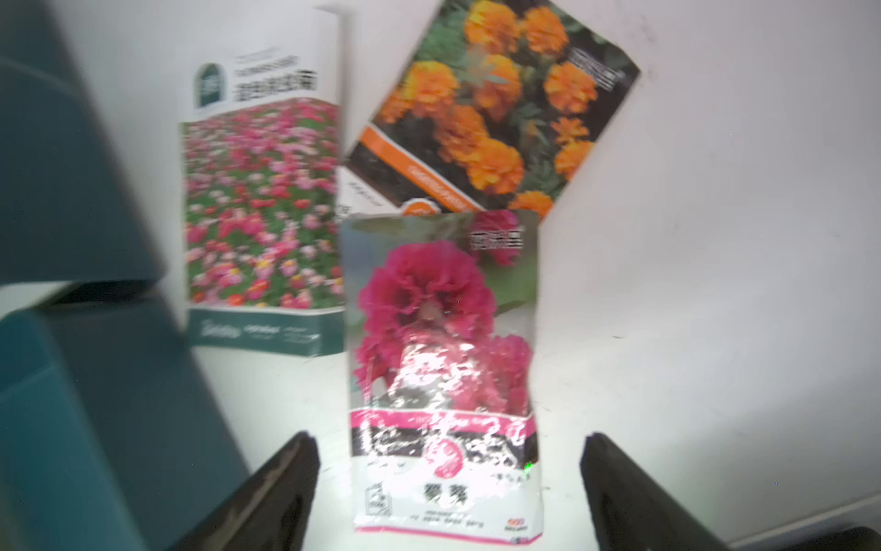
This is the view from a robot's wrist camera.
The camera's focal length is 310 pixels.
How far forward along the tool axis does the pink-red flower field seen at (263, 206) sit relative to the gripper's fingertips? about 10.8 centimeters
How far away from the fingertips is the tilted orange-marigold packet seen at (496, 110)? about 15.2 centimeters
Tell me the sideways distance I'd have to cover to line up with the pink-red flower field seen at (263, 206). left: 10.2 centimeters
Please find the distance between the seed packet seen at (443, 358) and the gripper's fingertips. about 7.9 centimeters
